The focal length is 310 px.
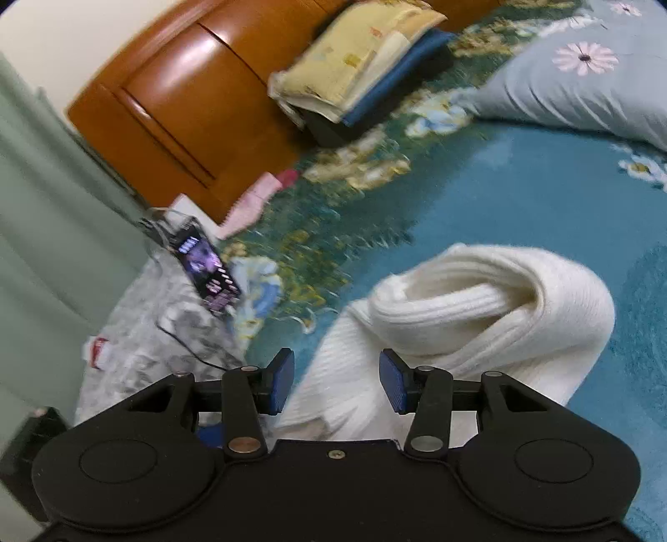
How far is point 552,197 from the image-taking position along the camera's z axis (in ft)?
0.915

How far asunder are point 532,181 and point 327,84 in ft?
1.498

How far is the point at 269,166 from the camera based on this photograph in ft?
2.537

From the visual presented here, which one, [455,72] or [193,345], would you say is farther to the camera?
[455,72]

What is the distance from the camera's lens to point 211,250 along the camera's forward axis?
481 mm

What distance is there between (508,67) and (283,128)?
1.871 feet

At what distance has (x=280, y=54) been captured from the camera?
0.655 meters

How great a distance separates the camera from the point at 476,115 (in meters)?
0.461

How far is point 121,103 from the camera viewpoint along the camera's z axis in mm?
552

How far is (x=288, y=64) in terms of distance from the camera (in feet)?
2.211

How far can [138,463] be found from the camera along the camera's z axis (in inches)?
1.59

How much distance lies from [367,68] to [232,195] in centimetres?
46.2

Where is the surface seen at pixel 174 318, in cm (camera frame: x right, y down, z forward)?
(-27.2, 6.6, 46.1)

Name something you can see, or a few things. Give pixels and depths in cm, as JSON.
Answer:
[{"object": "lit phone", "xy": [209, 267], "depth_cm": 48.5}]

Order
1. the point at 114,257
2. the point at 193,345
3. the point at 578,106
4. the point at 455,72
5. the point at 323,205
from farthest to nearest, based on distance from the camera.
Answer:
the point at 114,257 > the point at 455,72 > the point at 323,205 > the point at 193,345 > the point at 578,106

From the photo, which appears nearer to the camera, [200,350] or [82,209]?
[200,350]

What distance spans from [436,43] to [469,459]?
0.831 metres

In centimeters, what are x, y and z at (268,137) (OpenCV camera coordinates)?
(-18.5, -36.9, 74.1)
